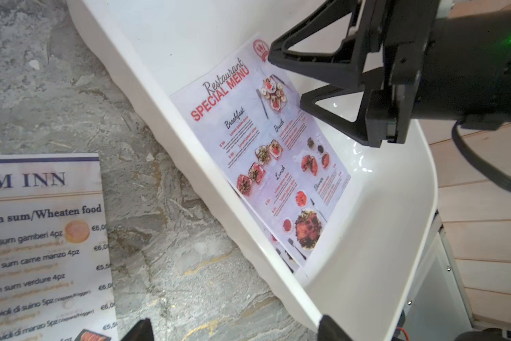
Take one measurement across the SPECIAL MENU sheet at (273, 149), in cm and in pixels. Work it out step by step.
Physical size: about 19.5 cm
Edges: (215, 67), (326, 224)
Apparent size = sqrt((326 - 215)^2 + (224 - 67)^2) = 192 px
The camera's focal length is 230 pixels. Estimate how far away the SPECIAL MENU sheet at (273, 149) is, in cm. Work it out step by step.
Distance from the camera = focal length * physical size / apparent size = 230 * 19.5 / 192 = 23.4 cm
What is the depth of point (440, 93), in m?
0.14
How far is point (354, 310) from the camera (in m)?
0.21
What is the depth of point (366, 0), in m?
0.14
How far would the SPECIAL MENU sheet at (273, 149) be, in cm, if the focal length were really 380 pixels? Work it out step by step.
Distance from the camera = focal length * physical size / apparent size = 380 * 19.5 / 192 = 38.6 cm
